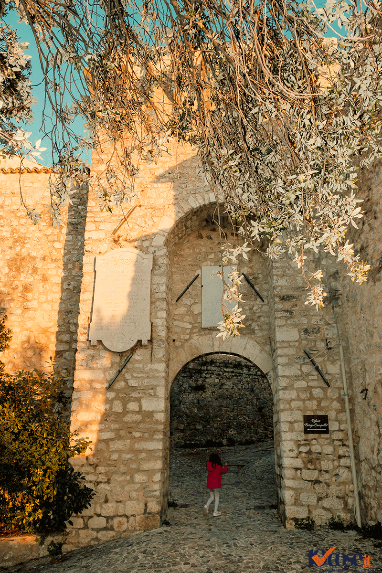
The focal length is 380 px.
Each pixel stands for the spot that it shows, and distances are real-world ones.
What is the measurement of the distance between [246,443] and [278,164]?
1028 cm

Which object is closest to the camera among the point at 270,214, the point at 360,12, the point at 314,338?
the point at 360,12

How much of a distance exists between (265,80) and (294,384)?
153 inches

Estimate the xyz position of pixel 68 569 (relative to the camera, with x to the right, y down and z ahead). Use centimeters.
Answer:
(-130, 300, 403)

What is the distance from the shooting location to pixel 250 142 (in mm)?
3195

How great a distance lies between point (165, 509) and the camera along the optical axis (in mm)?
5238

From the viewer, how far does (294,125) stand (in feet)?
9.26

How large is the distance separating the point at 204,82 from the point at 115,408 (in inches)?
161

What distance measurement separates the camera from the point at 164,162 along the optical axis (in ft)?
20.7

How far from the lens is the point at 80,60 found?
2789 millimetres

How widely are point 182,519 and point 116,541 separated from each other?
1039mm

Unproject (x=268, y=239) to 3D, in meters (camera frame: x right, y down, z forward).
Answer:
(1.24, -0.75, 6.14)

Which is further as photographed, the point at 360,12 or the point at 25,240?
the point at 25,240

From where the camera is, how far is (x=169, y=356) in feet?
19.7

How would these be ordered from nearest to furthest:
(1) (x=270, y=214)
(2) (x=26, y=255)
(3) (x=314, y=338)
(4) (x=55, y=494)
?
(1) (x=270, y=214), (4) (x=55, y=494), (3) (x=314, y=338), (2) (x=26, y=255)

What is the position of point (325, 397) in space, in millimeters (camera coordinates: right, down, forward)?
(1815, 1493, 5125)

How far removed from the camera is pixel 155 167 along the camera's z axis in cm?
628

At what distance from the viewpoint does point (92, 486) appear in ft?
15.9

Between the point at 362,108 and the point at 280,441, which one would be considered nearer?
the point at 362,108

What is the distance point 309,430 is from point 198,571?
7.09 ft

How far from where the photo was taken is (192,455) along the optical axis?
1030 centimetres

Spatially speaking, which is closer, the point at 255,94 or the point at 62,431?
the point at 255,94

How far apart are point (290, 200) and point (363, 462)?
370cm
